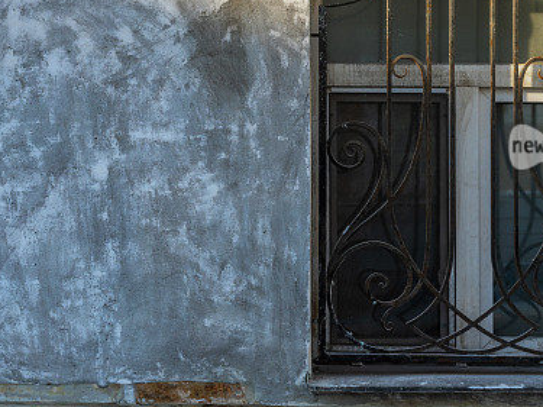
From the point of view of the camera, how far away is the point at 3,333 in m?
2.58

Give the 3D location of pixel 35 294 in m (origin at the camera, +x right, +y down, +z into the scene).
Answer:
(-0.71, 0.27, 2.58)

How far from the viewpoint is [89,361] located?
2.59 m

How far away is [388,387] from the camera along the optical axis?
8.51 feet

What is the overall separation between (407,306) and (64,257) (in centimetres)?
108

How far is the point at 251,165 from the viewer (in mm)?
2562

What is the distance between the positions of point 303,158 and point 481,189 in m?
0.61

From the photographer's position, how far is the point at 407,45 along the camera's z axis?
2716 mm

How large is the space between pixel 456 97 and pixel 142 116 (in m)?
1.00

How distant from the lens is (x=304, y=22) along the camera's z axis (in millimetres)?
2535

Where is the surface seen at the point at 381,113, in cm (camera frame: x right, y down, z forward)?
(35, -28, 272)

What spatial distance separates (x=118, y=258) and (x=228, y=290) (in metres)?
0.34

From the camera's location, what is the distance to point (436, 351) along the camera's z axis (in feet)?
9.01

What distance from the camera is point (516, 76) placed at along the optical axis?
2671 mm

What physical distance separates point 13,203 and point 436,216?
51.6 inches

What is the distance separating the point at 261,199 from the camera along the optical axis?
101 inches

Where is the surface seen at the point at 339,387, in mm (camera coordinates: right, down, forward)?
(200, 540, 2590)

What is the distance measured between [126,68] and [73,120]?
0.22 metres
